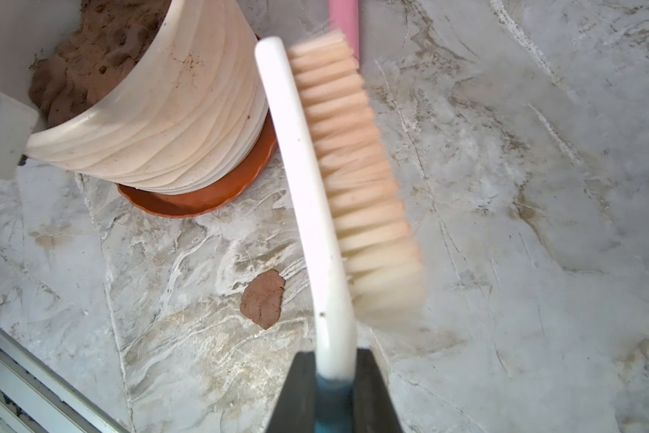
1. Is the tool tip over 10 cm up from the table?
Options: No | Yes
Yes
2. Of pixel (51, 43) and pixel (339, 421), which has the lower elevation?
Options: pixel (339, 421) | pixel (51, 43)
pixel (51, 43)
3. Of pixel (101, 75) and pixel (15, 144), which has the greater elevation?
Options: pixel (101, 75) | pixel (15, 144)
pixel (15, 144)
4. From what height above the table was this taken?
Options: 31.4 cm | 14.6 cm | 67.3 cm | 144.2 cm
31.4 cm
